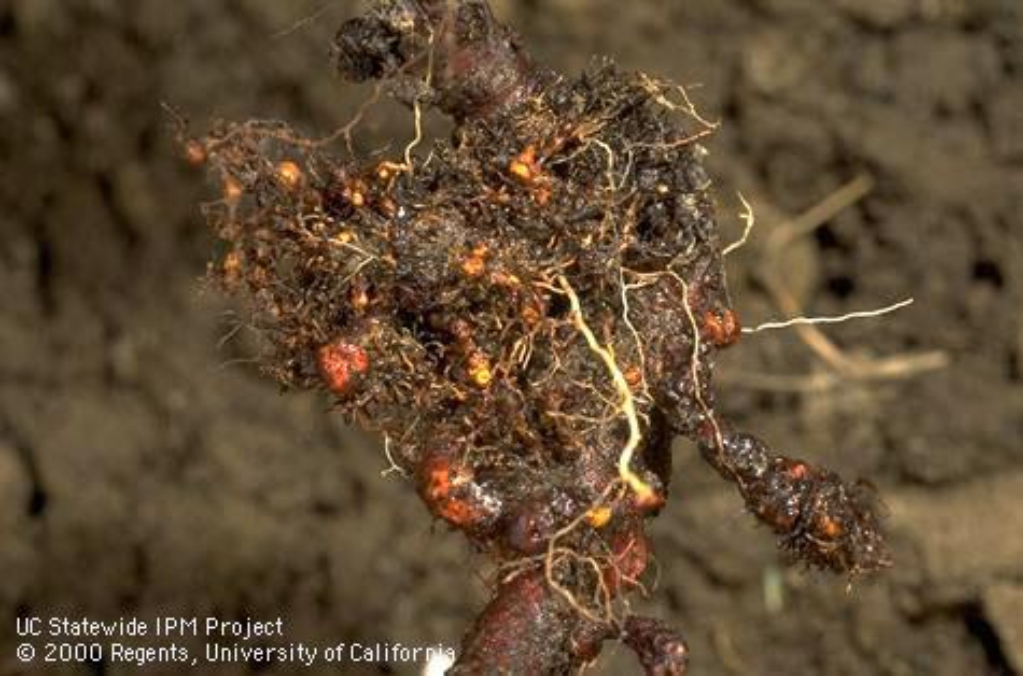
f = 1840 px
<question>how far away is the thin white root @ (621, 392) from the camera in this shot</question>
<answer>About 11.1 inches.</answer>
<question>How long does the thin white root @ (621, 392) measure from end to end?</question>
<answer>I'd put the thin white root @ (621, 392) at 1.4 inches.</answer>
